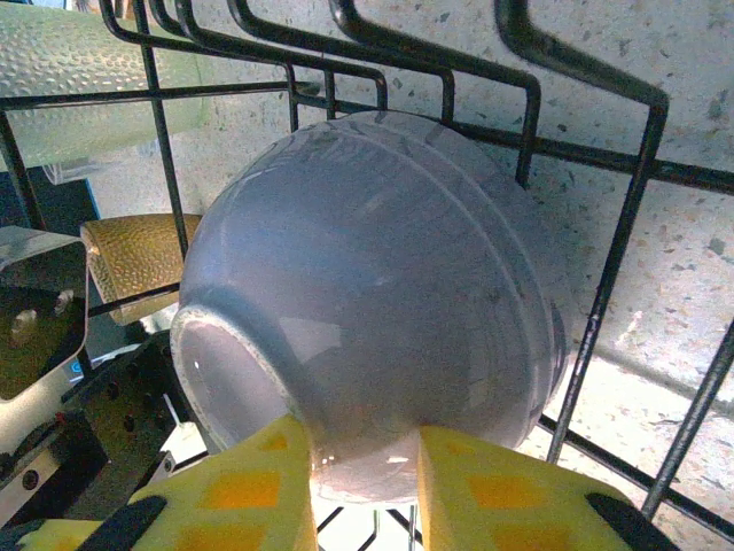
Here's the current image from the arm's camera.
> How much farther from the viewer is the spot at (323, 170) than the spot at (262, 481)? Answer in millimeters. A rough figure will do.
31 mm
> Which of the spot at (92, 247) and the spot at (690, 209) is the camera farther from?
the spot at (92, 247)
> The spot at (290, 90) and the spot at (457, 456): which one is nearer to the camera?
the spot at (457, 456)
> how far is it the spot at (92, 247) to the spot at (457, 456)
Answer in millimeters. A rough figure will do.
304 mm
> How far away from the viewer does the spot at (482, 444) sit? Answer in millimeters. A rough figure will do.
78 mm
